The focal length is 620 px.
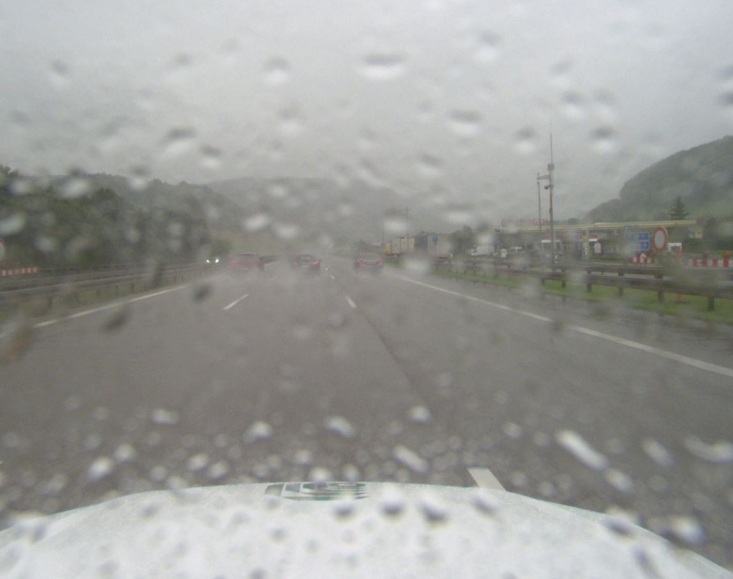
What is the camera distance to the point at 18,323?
13.9m

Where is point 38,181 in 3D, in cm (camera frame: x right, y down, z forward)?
(-3811, -1230, 6694)

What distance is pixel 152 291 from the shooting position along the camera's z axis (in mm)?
25537

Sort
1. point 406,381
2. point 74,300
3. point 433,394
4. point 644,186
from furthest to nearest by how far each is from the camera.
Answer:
point 644,186, point 74,300, point 406,381, point 433,394

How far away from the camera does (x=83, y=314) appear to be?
15498mm

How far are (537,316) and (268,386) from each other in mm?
8804

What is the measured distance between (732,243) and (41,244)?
1791cm

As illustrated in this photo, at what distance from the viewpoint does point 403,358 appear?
8732 mm

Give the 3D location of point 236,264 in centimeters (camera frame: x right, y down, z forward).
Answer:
(-818, -155, 3712)

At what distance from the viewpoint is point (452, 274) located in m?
36.8

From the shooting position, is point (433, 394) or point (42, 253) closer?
point (433, 394)

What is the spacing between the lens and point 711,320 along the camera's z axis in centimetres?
1340

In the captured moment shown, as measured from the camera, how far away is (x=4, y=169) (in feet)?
188

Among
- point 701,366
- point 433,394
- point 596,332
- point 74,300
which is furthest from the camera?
point 74,300

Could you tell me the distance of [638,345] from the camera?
33.5 ft

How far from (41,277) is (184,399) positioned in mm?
14432

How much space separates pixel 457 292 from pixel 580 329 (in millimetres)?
10421

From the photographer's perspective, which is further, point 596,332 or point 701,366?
point 596,332

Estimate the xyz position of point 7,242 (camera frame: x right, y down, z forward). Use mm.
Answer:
(-10263, -1333, 16530)

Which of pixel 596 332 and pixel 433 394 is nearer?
pixel 433 394

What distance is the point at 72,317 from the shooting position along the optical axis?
1478 centimetres

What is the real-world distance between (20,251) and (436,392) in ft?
50.0

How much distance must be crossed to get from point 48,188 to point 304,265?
1883 inches
